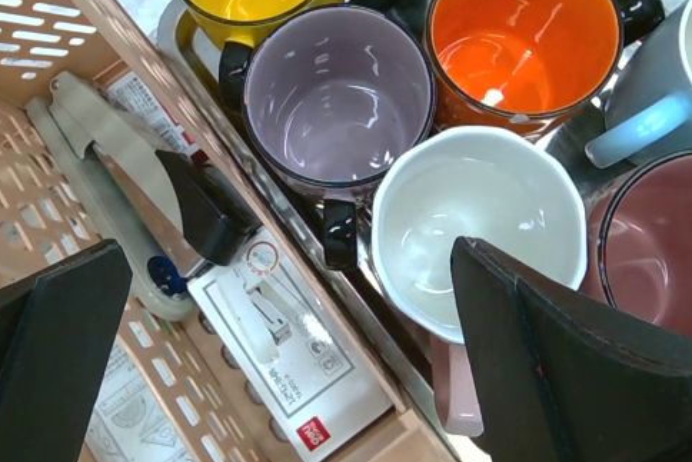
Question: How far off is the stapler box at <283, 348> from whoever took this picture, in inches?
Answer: That's 11.0in.

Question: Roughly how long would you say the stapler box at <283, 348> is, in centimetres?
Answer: About 10.4cm.

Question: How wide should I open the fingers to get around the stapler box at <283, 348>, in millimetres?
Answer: I'd say 46mm.

